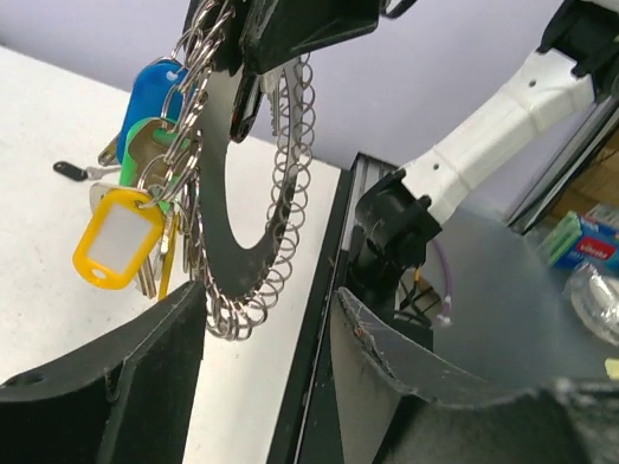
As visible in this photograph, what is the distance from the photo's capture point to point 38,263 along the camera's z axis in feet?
1.566

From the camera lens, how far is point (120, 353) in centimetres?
8.6

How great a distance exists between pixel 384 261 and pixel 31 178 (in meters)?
0.448

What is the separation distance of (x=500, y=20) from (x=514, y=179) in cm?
26.1

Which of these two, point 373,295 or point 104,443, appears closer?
point 104,443

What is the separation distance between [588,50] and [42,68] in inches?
30.57

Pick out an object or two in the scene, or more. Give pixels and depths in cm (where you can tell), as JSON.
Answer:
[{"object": "keys", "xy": [120, 233], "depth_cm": 14.5}, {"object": "keyring", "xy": [215, 188]}]

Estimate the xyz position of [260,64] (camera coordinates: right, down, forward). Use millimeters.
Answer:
(-17, -57, 158)

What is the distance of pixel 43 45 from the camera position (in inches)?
31.76

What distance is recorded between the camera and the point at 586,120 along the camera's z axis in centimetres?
70.9

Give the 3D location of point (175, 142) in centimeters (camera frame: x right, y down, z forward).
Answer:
(-4.0, -2.7, 13.9)

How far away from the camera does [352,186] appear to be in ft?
2.551

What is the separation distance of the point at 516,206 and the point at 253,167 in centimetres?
45.9

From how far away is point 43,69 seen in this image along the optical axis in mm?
750

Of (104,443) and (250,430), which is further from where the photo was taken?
(250,430)

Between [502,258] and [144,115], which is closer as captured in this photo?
[144,115]

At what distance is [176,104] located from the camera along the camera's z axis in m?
0.146

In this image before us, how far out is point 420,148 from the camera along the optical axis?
2.647 feet
